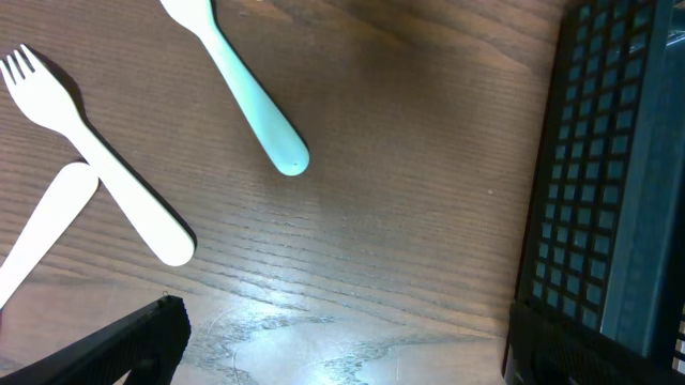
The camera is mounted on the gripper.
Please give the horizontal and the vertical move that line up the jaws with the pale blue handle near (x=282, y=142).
Left: 1.5 in and up: 0.2 in
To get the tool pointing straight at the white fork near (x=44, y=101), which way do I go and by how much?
Left: 6.9 in and up: 1.3 in
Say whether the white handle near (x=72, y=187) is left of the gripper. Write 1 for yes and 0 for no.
1
